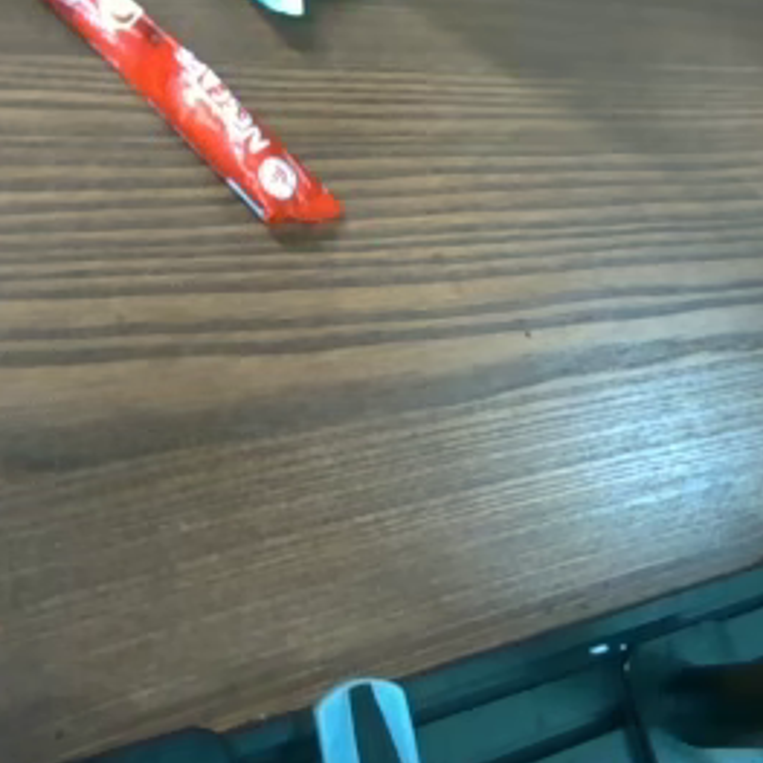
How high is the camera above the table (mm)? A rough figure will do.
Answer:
296 millimetres
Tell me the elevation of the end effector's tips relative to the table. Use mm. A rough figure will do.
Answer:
203 millimetres
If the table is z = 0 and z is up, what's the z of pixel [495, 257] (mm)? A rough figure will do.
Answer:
0 millimetres
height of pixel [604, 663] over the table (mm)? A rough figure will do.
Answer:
17 millimetres
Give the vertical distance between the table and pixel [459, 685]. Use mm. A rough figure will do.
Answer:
16 millimetres
